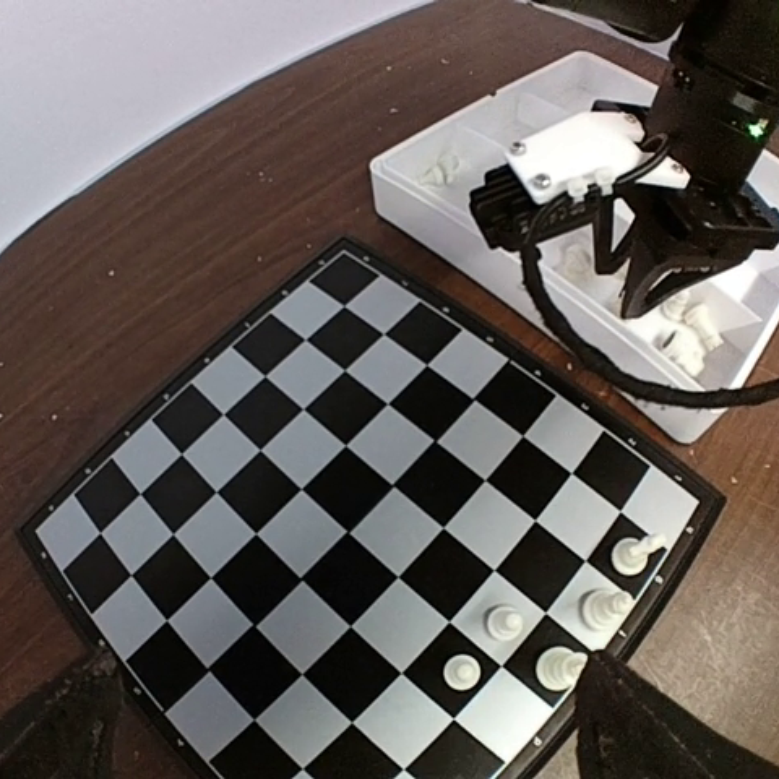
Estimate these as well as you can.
closer object to fingertips the white rectangular tray located at (763, 296) vs the board located at (367, 471): the board
the white pawn located at (559, 669) depth along approach from the gripper tips: 8.0 cm
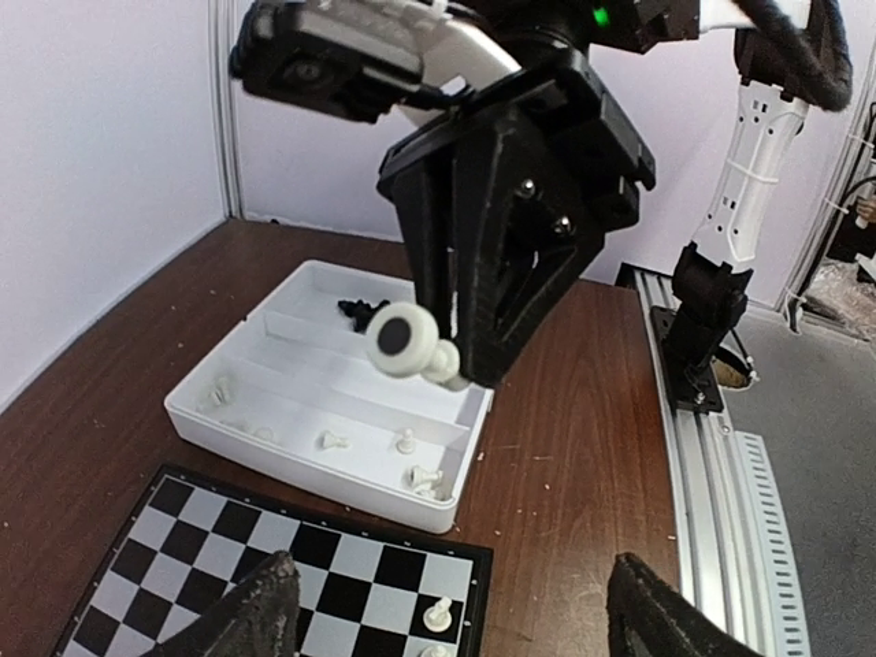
closer object to fingertips the board located at (199, 533) vs the white rectangular tray located at (290, 377): the board
the white pawn located at (435, 619) depth along approach from the gripper tips: 9.4 cm
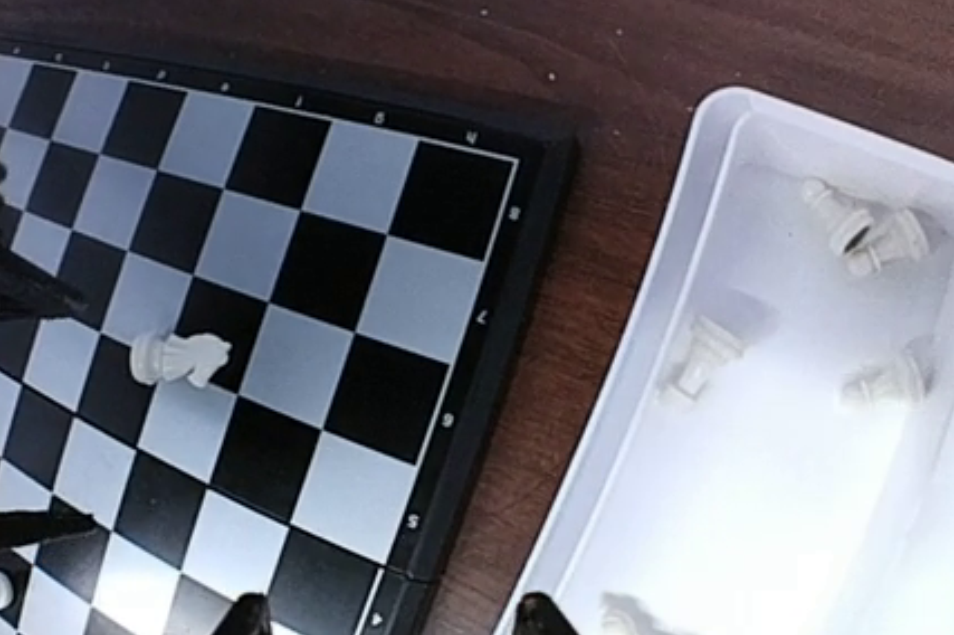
the board located at (360, 233) depth along approach from the gripper tips: 15.4 cm
